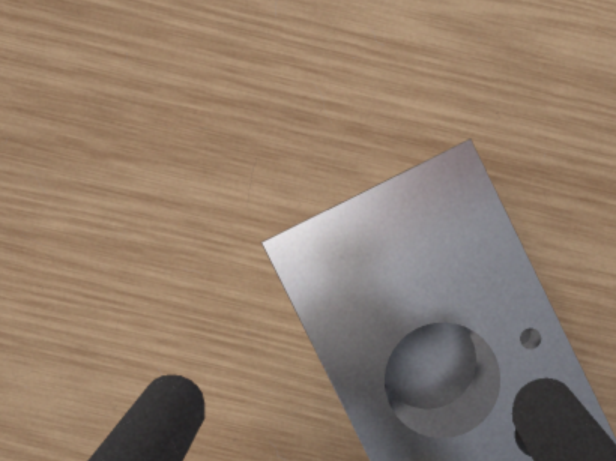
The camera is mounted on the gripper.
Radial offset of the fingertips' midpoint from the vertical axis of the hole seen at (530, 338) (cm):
5.6
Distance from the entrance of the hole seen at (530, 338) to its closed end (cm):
0.8
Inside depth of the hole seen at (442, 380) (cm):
2.7
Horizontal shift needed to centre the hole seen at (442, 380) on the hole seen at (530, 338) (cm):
3.1
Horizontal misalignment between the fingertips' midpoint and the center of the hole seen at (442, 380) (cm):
2.9
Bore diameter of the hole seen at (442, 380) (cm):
3.7
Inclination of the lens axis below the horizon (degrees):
84
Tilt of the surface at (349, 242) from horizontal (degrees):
0
